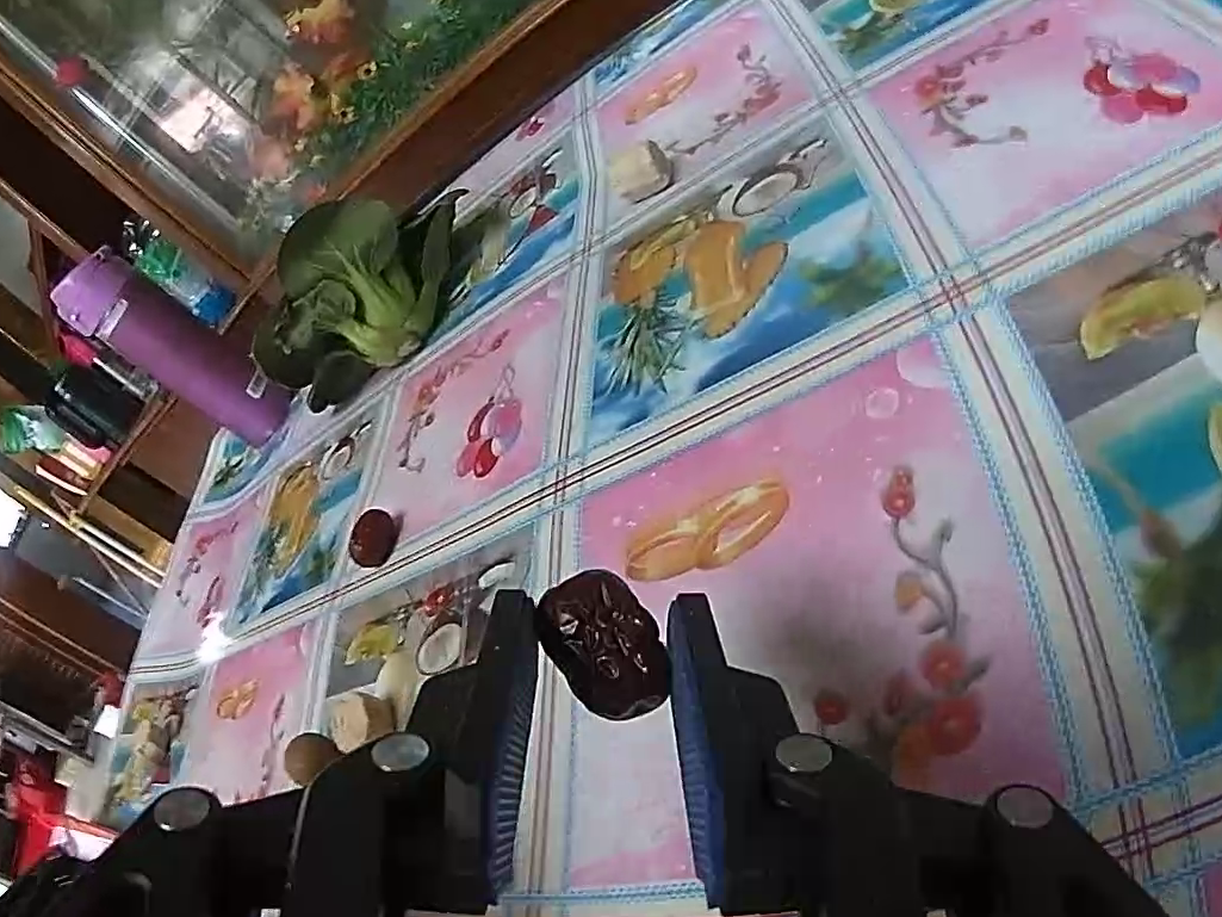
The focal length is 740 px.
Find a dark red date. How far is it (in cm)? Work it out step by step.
Location: (602, 655)
Edges: (564, 581), (651, 711)
Span in the image = √((651 - 564)² + (711 - 581)²) = 156 px
True span ≈ 2.6 cm
Depth = focal length · true span / span in the image = 740 · 2.6 / 156 = 12.3 cm
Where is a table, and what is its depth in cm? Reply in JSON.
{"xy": [1028, 390], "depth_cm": 15.6}
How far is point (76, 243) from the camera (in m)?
1.315
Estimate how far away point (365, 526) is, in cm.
30.8
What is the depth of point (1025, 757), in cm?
11.2
